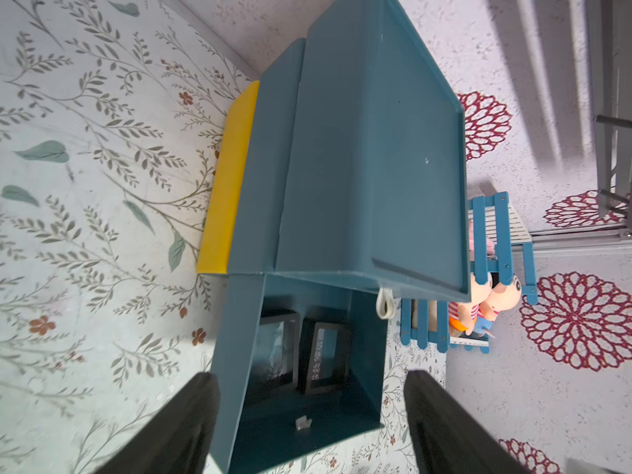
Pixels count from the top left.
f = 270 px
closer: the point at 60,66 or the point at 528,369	the point at 60,66
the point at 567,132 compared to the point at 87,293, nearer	the point at 87,293
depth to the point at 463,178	27.2 centimeters
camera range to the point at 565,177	51.4 centimeters
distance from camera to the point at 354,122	16.7 centimeters
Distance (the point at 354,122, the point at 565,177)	58.2 centimeters
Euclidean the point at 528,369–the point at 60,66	99.5 centimeters
